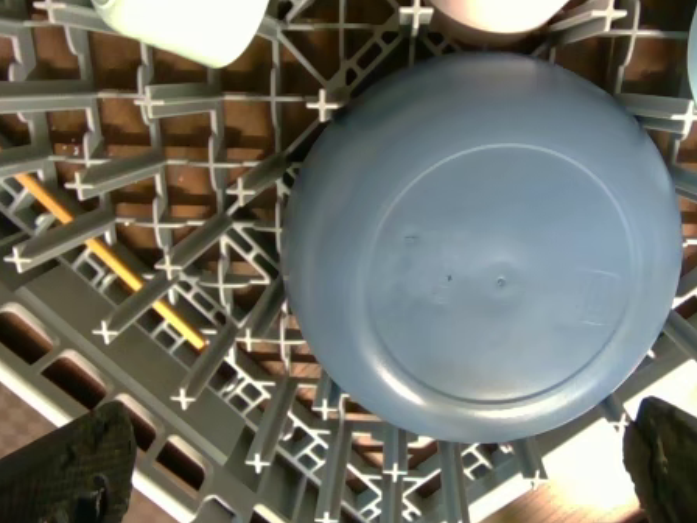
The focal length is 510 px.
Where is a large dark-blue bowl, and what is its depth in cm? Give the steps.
Pixel: (483, 246)
Edge pixels: (342, 387), (622, 107)
Apparent size = √((622 - 342)² + (387 - 107)²) = 396 px
Real size ≈ 17.9 cm
Depth = focal length · real size / apparent size = 510 · 17.9 / 396 = 23.1 cm
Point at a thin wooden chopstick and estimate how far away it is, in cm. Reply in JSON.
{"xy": [66, 215], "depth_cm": 31.1}
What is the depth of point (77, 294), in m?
0.32
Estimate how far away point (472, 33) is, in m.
0.24
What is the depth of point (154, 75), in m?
0.29
